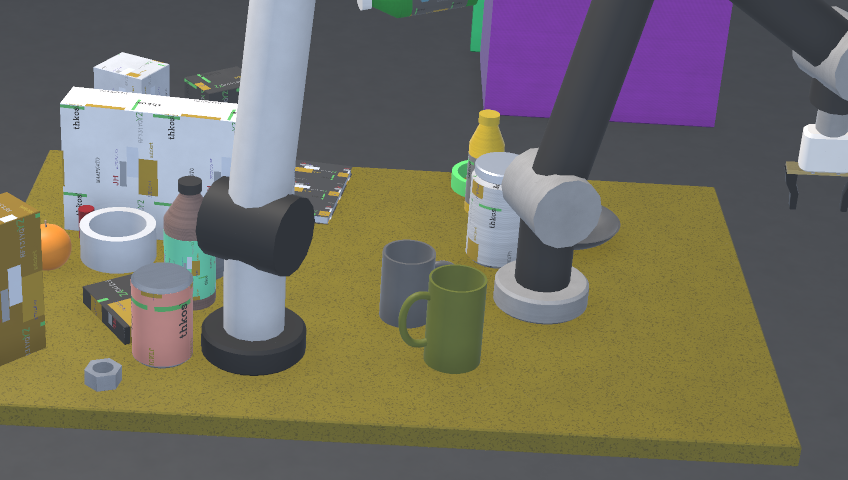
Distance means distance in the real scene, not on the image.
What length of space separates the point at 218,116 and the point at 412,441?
0.549 meters

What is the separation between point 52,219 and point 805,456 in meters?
1.615

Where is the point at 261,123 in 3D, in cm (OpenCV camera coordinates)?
(-18.6, -13.4, 199.5)

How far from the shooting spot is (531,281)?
2.252 metres

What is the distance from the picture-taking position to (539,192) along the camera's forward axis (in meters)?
2.173

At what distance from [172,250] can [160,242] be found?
19.9 cm

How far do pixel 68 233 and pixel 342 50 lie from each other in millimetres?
2751

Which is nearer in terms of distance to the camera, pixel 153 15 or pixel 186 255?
pixel 186 255

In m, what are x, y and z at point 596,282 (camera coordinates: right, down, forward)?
(0.234, 0.058, 2.360)

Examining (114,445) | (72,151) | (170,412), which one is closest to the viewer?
(170,412)

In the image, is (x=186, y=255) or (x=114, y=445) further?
(x=114, y=445)

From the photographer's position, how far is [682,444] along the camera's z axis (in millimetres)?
2034

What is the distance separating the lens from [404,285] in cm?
219.1

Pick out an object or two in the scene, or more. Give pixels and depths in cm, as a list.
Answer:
- jar [491,214]: 233.5 cm

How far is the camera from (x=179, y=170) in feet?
7.671

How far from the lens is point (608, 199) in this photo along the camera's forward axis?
2592 millimetres

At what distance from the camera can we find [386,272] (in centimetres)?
219.9

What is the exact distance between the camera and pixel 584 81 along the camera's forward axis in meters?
2.139
